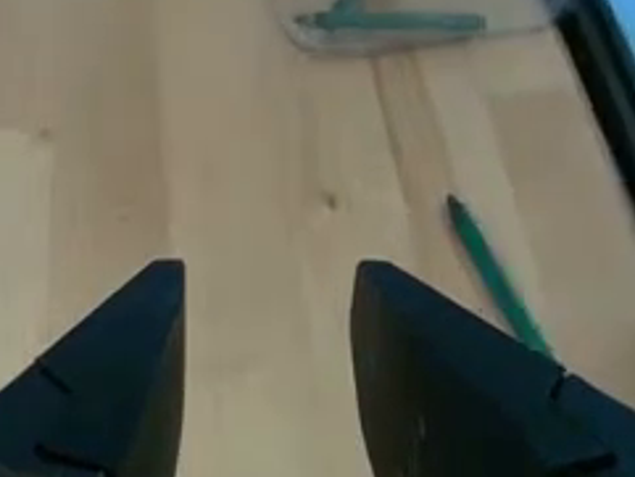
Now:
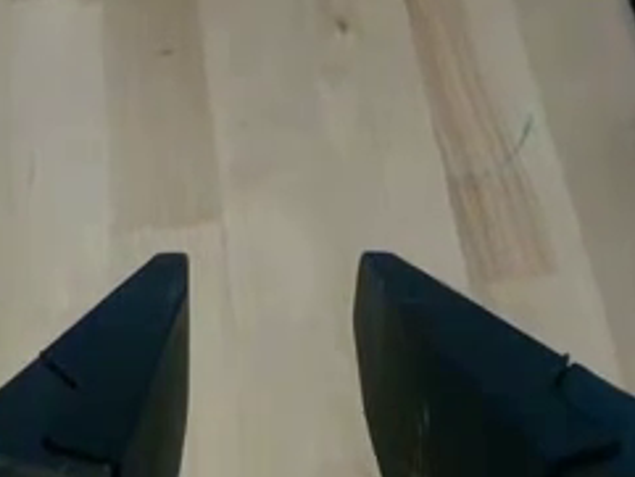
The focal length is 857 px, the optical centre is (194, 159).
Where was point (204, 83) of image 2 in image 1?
[168, 252]
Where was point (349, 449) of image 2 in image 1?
out of view
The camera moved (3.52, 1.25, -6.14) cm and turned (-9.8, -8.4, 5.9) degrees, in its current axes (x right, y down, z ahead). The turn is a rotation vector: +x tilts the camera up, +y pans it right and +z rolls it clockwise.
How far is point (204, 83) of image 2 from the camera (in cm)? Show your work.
Match in image 1: (168, 252)
Lens distortion: small
Corrected for the turn = (168, 252) rotated by (9.8, 8.4, -5.9) degrees = (296, 101)
Disparity in x = 296 - 204 = 92 px
Pixels from centre = 296 - 194 = 102 px
Depth = (focal length × move right - pixels from centre × move ahead) / disparity = (857 × 3.52 - 102 × (-6.14)) / 92 = (3016.64 - (-626.28)) / 92 = 3642.92 / 92 = 39.6 cm
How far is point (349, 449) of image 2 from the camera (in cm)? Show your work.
Match in image 1: out of view, so can't triangulate
Depth by eye ≈ 32.0 cm
